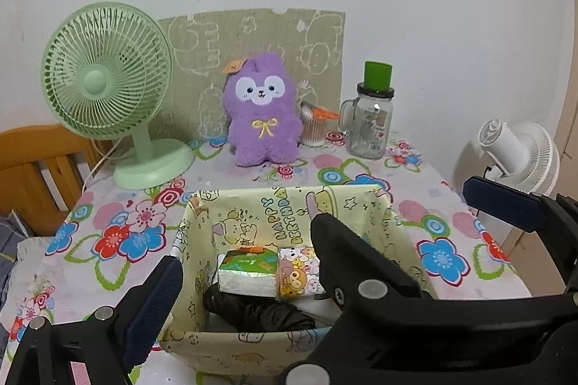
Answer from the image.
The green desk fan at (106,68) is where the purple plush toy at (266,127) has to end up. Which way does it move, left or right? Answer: left
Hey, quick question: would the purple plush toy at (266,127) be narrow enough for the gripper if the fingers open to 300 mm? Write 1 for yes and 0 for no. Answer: 1
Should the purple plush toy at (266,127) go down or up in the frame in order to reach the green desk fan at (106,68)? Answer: up
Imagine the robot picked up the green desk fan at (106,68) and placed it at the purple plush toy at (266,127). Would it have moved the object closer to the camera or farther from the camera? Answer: farther
